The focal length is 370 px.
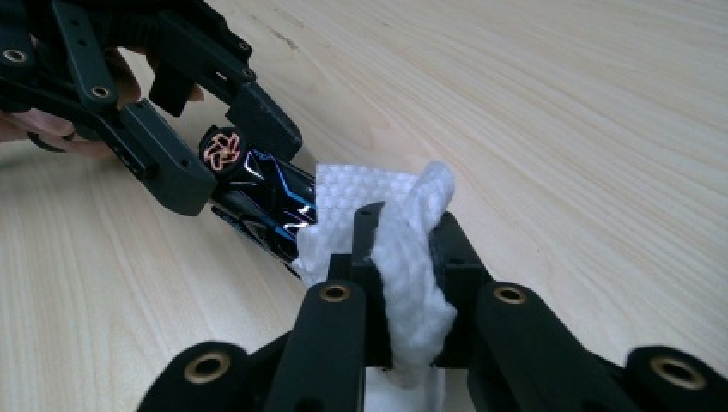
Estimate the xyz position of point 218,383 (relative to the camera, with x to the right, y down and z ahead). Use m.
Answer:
(-0.020, 0.025, 0.052)

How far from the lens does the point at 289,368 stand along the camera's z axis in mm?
51

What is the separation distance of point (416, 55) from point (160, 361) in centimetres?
26.9

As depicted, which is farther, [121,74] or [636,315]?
[121,74]

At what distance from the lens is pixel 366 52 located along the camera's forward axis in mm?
310

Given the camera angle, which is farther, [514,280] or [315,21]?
[315,21]

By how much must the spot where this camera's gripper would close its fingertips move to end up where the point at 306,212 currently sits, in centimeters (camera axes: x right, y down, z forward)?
(-2.8, -0.4, 1.7)

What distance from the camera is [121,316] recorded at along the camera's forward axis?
0.18 metres

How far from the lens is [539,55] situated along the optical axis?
11.21 inches

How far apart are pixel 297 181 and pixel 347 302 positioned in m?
0.08

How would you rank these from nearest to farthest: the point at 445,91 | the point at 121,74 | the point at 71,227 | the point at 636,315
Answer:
the point at 636,315
the point at 121,74
the point at 71,227
the point at 445,91

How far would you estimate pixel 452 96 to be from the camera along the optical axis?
0.26 meters

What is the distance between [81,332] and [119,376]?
3.5cm

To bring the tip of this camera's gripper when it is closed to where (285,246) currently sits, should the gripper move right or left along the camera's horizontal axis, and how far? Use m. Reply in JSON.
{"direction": "left", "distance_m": 0.037}

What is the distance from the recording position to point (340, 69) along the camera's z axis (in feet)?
0.98

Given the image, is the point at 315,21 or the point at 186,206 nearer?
the point at 186,206

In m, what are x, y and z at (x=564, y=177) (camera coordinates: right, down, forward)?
(0.113, -0.016, 0.209)

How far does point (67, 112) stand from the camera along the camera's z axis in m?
0.13

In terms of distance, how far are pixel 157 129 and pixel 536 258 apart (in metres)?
0.17

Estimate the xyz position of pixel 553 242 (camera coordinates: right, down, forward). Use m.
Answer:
(0.094, 0.018, 0.184)

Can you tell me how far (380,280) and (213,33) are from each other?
0.579 feet

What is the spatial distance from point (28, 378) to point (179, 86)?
15.3 cm

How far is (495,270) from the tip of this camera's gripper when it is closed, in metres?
0.09

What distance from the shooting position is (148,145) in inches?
5.16

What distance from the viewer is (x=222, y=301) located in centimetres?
18.1

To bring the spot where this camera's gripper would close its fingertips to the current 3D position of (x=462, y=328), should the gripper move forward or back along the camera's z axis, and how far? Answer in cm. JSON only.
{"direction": "back", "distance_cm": 3.8}

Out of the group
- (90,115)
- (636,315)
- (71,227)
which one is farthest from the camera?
(71,227)
